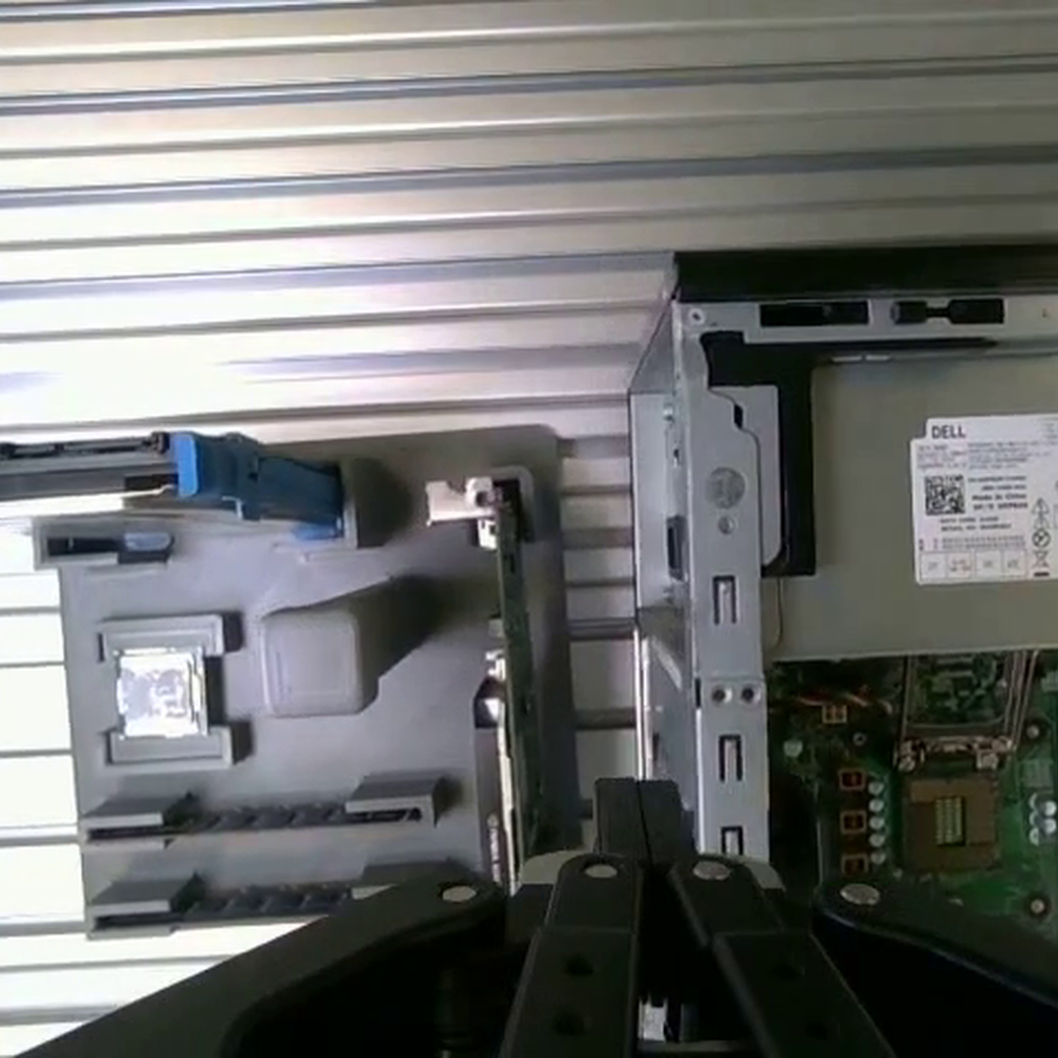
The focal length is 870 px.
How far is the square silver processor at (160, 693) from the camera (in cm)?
36.4
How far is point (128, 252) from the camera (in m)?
0.377
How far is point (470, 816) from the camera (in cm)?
37.2
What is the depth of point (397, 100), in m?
0.375
